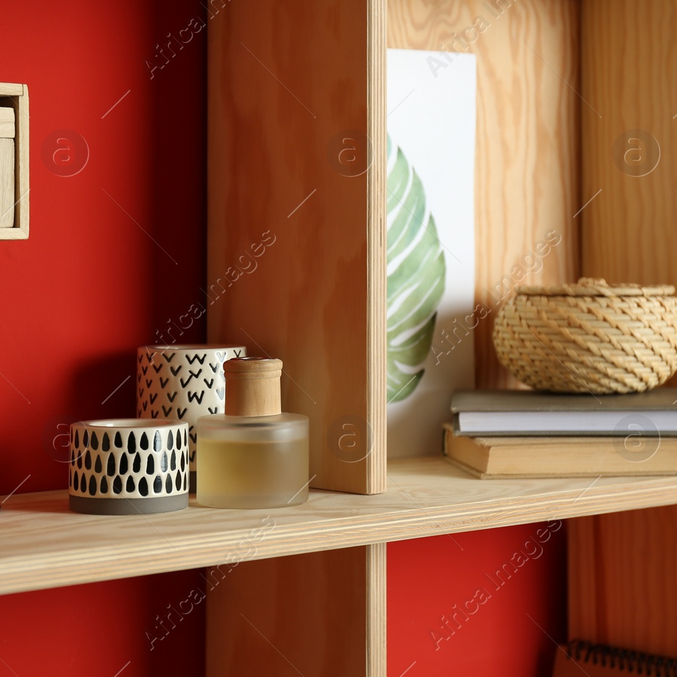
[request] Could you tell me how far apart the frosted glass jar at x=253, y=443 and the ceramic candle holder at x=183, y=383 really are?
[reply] Somewhere around 3 inches.
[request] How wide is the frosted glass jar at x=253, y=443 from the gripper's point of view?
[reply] Around 3 inches, I'd say.
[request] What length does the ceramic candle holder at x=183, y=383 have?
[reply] Roughly 4 inches.
